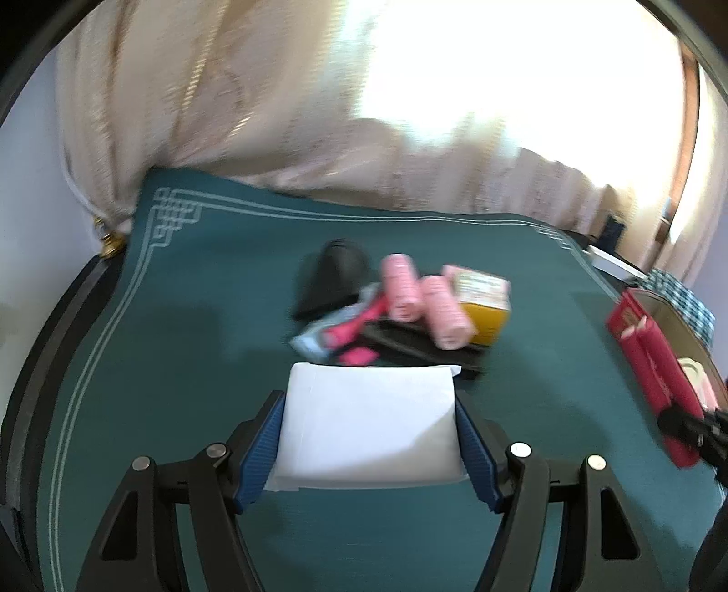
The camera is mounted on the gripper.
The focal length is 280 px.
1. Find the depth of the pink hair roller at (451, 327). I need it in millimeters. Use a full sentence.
The depth of the pink hair roller at (451, 327) is 188 millimeters.
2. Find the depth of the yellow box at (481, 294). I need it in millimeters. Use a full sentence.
The depth of the yellow box at (481, 294) is 223 millimeters.
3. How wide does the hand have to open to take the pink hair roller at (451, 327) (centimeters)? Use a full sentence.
The physical width of the pink hair roller at (451, 327) comes out to 2.8 centimeters.
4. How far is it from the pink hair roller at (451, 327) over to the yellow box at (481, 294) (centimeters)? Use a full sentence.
The straight-line distance between the pink hair roller at (451, 327) and the yellow box at (481, 294) is 5.8 centimeters.
